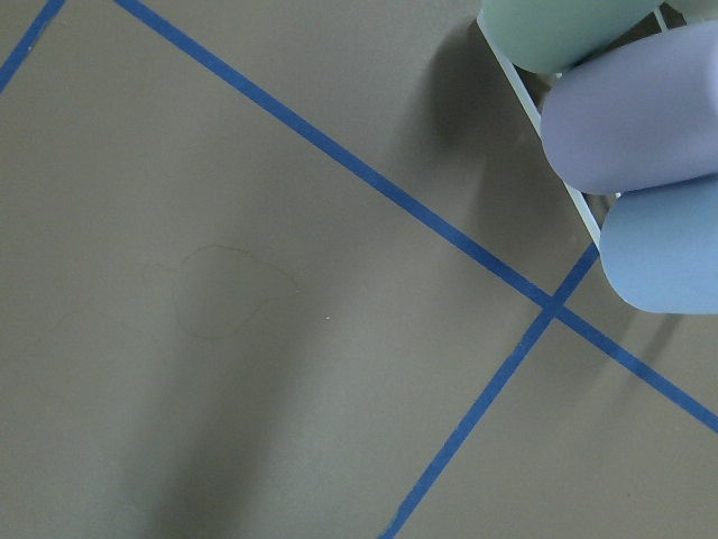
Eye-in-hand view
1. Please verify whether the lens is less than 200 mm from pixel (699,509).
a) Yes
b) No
b
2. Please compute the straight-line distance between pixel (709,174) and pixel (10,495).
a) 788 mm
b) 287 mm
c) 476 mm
c
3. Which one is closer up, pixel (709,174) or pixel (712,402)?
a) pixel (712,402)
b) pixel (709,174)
b
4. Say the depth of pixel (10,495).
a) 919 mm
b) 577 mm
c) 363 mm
c
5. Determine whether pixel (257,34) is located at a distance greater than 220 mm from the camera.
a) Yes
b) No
a
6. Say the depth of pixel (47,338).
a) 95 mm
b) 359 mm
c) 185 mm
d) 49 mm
b
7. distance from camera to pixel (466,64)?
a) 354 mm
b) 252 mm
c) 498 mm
a
